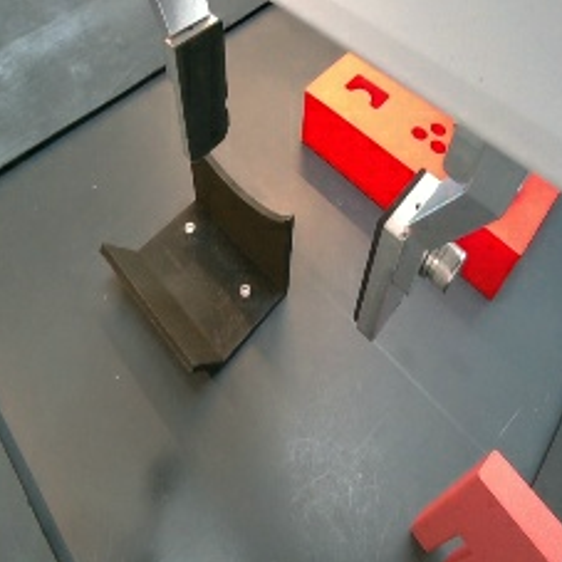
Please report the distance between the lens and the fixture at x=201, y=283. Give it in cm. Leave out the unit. 33.8
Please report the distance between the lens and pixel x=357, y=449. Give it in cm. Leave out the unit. 28.8
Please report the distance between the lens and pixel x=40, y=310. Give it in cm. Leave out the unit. 32.7
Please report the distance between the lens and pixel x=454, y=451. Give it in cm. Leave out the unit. 29.1
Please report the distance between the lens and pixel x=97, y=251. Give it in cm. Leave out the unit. 35.8
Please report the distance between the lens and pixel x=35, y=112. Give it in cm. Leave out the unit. 41.1
